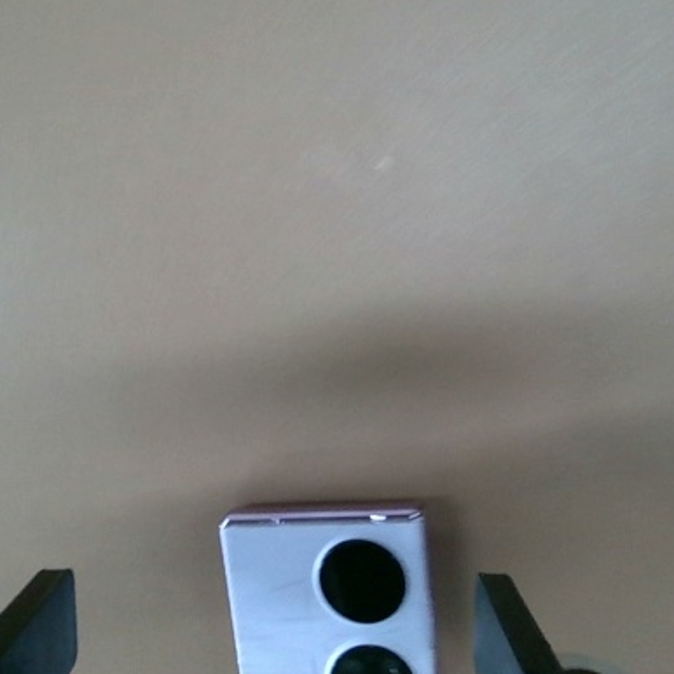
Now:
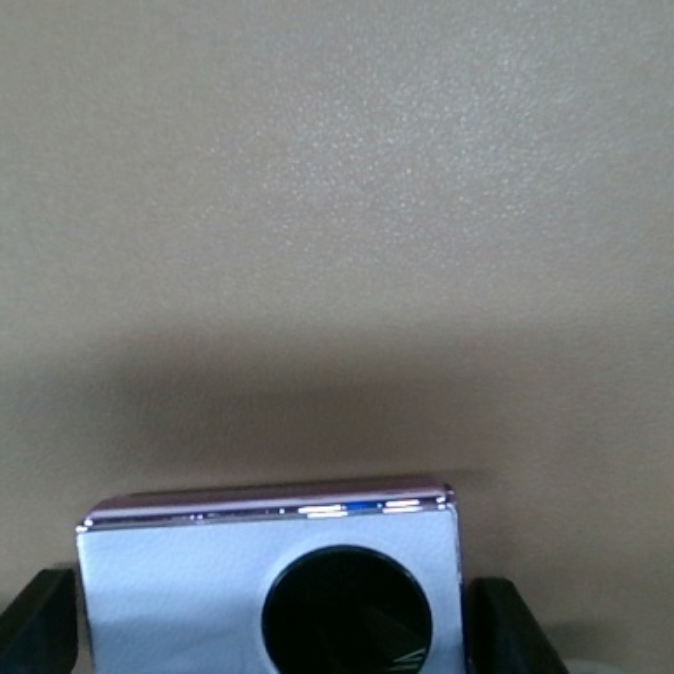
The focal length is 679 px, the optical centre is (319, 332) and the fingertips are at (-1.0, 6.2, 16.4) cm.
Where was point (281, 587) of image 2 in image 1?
[327, 559]
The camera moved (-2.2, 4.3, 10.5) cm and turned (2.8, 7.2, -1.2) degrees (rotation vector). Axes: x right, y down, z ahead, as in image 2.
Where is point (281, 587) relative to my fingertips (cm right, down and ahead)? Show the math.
In image 1: (327, 559)
Lens distortion: small
Corrected for the turn = (327, 559) rotated by (-2.8, -7.2, 1.2) degrees = (235, 598)
Shift in x = 235 - 281 = -46 px
Pixels from centre = 235 - 319 = -84 px
Depth = (focal length * move right - pixels from centre * move ahead) / shift = (679 * (-2.2) - (-84) * 10.5) / (-46) = (-1493.8 - (-882)) / (-46) = -611.8 / (-46) = 13.3 cm
Right of the camera = (x - centre x) * depth / focal length = (281 - 319) * 13.3 / 679 = -0.7 cm
Down from the camera = (y - centre y) * depth / focal length = (587 - 332) * 13.3 / 679 = 5.0 cm
Offset = (right, down, depth) - fingertips = (-0.7, 5.0, 13.3) - (-1.0, 6.2, 16.4) = (0.3, -1.2, -3.1) cm
Would the fingertips close on that exact spot? maybe
